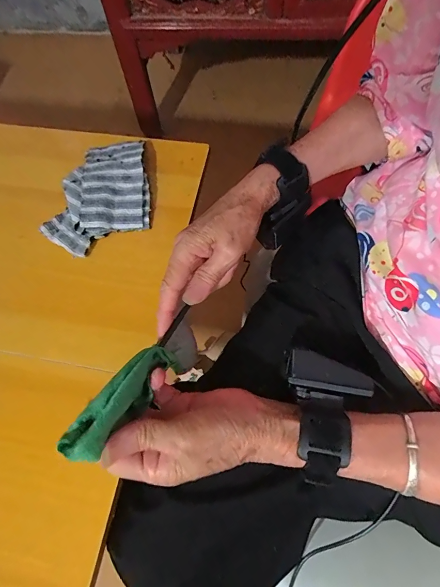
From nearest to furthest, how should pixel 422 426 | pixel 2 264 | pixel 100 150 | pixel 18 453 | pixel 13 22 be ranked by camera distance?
pixel 422 426 → pixel 18 453 → pixel 2 264 → pixel 100 150 → pixel 13 22

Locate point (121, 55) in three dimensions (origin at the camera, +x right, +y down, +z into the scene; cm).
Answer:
(-26.7, -64.8, 91.6)

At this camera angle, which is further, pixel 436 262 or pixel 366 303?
pixel 366 303

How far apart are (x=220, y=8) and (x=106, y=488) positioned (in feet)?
3.167

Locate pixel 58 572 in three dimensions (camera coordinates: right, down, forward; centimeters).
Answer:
(-12.2, 21.1, 25.5)

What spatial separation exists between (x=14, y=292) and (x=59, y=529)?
0.749 feet

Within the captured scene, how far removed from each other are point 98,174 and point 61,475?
31.2cm

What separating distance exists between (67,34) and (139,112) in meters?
0.559

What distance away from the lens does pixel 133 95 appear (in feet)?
3.333

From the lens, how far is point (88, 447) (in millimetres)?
203

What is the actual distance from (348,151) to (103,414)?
30.6cm

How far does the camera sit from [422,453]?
0.221 m

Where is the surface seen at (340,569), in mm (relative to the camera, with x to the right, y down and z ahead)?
(115, 263, 322)

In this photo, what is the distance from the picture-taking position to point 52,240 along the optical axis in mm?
376

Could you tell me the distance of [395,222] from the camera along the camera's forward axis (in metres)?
0.282

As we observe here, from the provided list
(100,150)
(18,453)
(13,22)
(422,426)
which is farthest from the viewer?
(13,22)

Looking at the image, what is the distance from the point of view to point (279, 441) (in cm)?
23.3

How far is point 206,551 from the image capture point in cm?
24.8

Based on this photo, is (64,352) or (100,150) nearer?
(64,352)

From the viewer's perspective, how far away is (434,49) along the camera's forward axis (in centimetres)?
25.7

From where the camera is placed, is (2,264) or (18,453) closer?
(18,453)

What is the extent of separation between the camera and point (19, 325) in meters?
0.344

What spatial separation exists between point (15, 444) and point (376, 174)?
43.8cm
